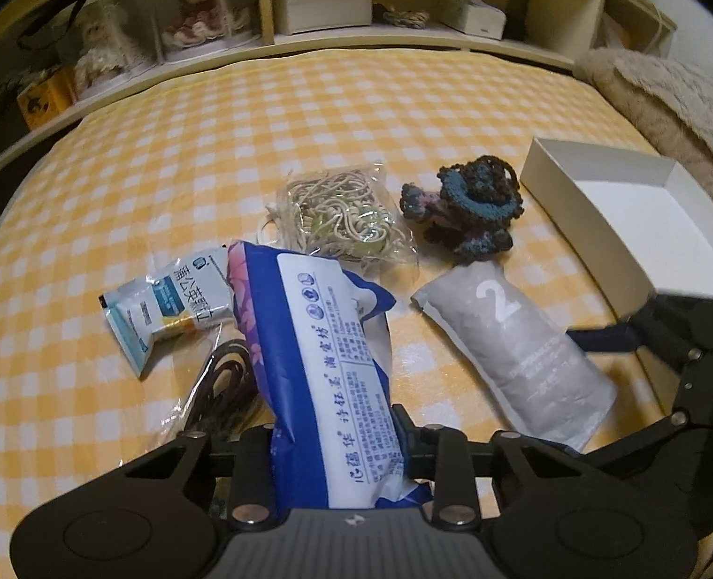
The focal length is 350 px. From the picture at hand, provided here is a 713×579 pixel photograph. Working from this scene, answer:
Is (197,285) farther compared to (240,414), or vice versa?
(197,285)

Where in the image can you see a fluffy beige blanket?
[660, 95]

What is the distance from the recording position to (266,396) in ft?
0.32

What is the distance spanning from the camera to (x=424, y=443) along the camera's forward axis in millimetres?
105

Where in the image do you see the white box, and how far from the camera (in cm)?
(590, 222), 23.6 cm

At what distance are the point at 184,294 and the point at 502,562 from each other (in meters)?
0.23

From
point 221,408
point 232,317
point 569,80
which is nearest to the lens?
point 221,408

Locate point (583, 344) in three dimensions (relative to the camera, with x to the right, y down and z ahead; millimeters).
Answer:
(140, 30, 181)

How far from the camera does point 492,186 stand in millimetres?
242

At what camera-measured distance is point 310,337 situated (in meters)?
0.11

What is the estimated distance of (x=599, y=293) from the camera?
239 millimetres

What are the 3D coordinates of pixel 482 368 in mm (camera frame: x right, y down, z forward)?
(76, 46, 196)

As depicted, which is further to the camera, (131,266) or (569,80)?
(569,80)

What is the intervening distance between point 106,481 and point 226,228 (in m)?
0.22

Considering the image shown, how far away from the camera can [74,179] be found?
0.964 feet

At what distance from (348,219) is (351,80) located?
304mm

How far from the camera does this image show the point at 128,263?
230mm

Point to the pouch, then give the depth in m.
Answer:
(519, 344), 0.189 m

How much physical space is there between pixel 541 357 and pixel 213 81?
1.728 feet

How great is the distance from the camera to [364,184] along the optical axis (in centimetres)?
24.0

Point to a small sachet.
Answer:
(172, 297)
